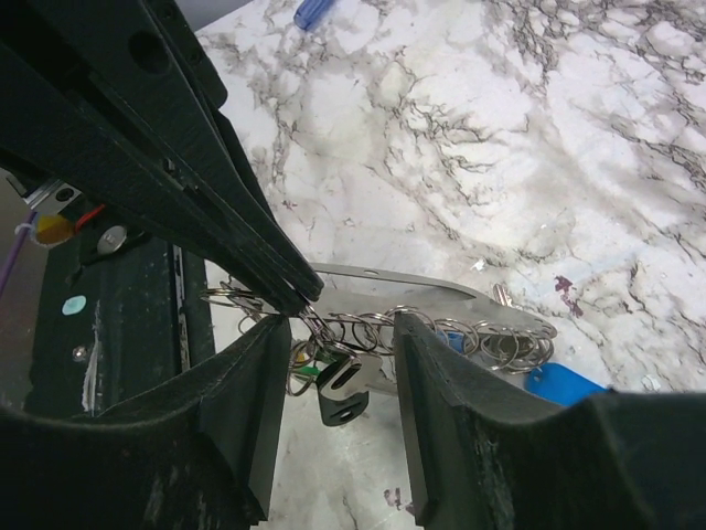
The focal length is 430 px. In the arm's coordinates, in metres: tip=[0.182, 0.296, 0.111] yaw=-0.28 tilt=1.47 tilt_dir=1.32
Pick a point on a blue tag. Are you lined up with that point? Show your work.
Blue tag: pixel (549, 381)
Spot straight below the gripper: (354, 344)
Offset right in the picture ~ 0.073 m
Offset up in the picture ~ 0.001 m
Picture right, in the arm's axes = (cos(yaw), sin(yaw)) = (cos(-0.28), sin(-0.28)) = (0.961, -0.276)
Picture up, in the arm's axes = (-sin(yaw), cos(yaw)) = (0.276, 0.961)
Move = offset right * picture right + offset up * picture up = 0.073 * (0.961, -0.276) + 0.001 * (0.276, 0.961) = (0.070, -0.019) m
Target = tip + move = (0.182, 0.296) + (0.070, -0.019) = (0.252, 0.277) m
Length of the move = sqrt(0.070**2 + (-0.019)**2) = 0.073 m
Lined up (within 0.02 m)? 0.073 >= 0.02, so no
